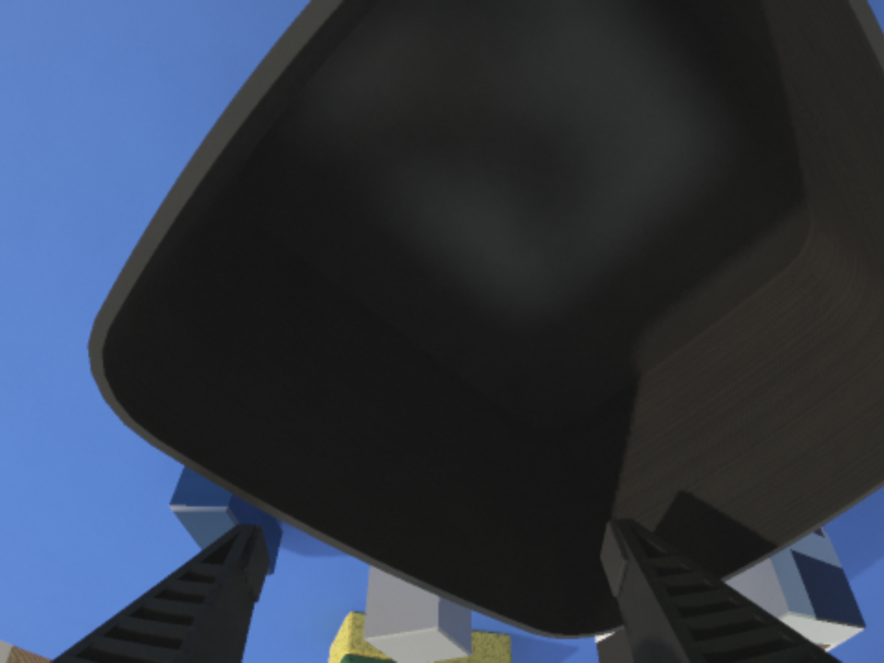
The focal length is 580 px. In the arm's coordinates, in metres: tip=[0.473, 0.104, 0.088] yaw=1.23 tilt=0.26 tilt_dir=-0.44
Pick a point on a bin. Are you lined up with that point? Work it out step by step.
Bin: at (551, 290)
Spot straight below the gripper: (438, 356)
Error right in the picture ≈ 0.033 m
Error up in the picture ≈ 0.028 m
Picture right, in the arm's axes = (cos(yaw), sin(yaw)) = (cos(1.23), sin(1.23)) = (0.334, 0.942)
Picture up, in the arm's axes = (-sin(yaw), cos(yaw)) = (-0.942, 0.334)
Move = error right × picture right + error up × picture up = 0.033 × (0.334, 0.942) + 0.028 × (-0.942, 0.334) = (-0.015, 0.040) m
Goal = tip + move = (0.473, 0.104) + (-0.015, 0.040) = (0.458, 0.144) m
Distance to move = √((-0.015)² + 0.040²) = 0.043 m
Lined up (within 0.02 m)? 0.043 ≥ 0.02, so no
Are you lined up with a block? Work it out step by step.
Block: at (220, 512)
Spot straight below the gripper: (438, 356)
Error right in the picture ≈ -0.079 m
Error up in the picture ≈ -0.055 m
Picture right, in the arm's axes = (cos(yaw), sin(yaw)) = (cos(1.23), sin(1.23)) = (0.334, 0.942)
Picture up, in the arm's axes = (-sin(yaw), cos(yaw)) = (-0.942, 0.334)
Move = error right × picture right + error up × picture up = -0.079 × (0.334, 0.942) + (-0.055) × (-0.942, 0.334) = (0.025, -0.093) m
Goal = tip + move = (0.473, 0.104) + (0.025, -0.093) = (0.498, 0.011) m
Distance to move = √(0.025² + (-0.093)²) = 0.096 m
Lined up (within 0.02 m)? 0.096 ≥ 0.02, so no
